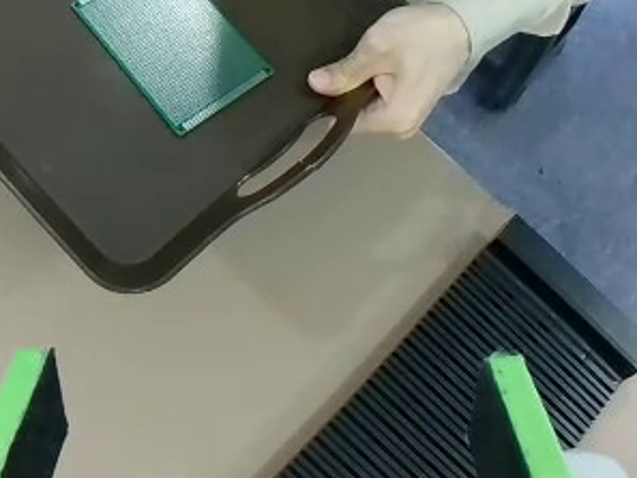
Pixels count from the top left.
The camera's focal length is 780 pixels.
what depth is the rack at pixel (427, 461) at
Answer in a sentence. The camera is separated from the rack at pixel (427, 461) by 61.7 centimeters.
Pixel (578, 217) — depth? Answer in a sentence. As far as I can tell, pixel (578, 217) is 171.8 centimeters from the camera.
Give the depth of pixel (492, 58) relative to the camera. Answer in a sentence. As far as I can tell, pixel (492, 58) is 166.8 centimeters from the camera.
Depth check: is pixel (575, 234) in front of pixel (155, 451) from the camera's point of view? nope
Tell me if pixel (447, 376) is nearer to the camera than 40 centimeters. nope
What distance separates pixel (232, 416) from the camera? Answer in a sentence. Pixel (232, 416) lies at roughly 61.9 centimeters from the camera.
